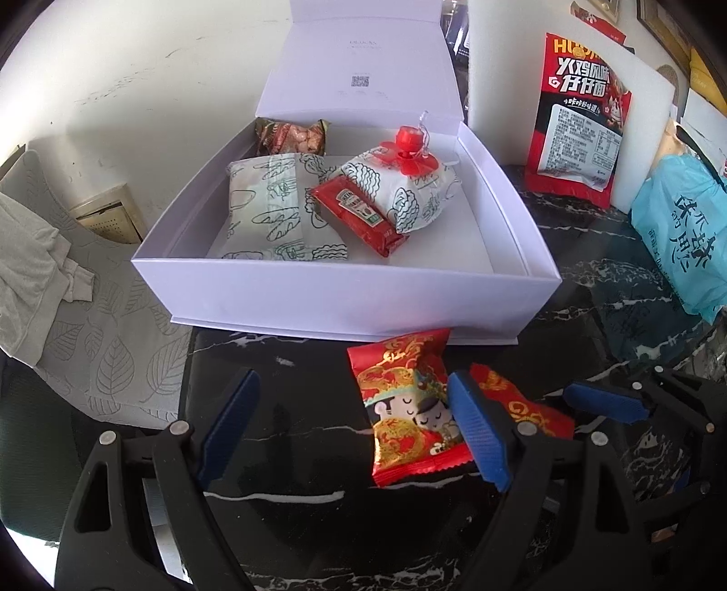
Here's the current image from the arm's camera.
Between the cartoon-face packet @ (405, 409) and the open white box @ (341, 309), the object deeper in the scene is the open white box.
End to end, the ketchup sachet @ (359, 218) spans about 6.7 cm.
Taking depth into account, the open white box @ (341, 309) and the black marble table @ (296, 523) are 10.8 cm apart.
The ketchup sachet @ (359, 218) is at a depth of 17.8 cm.
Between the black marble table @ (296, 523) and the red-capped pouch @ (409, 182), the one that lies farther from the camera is the red-capped pouch.
